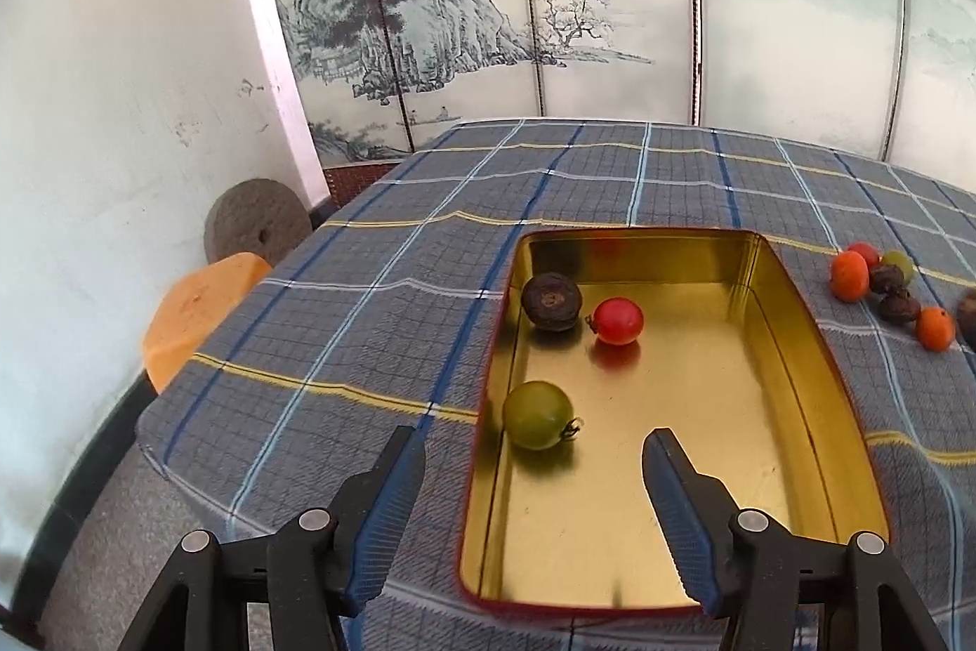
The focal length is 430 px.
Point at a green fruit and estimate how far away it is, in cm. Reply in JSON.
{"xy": [535, 411], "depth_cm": 20.7}
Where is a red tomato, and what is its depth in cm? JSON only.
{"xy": [617, 319], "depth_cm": 25.9}
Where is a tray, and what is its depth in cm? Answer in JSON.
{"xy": [730, 364], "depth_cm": 25.3}
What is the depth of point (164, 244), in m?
1.06
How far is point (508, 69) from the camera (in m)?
1.13
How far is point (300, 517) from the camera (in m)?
0.07
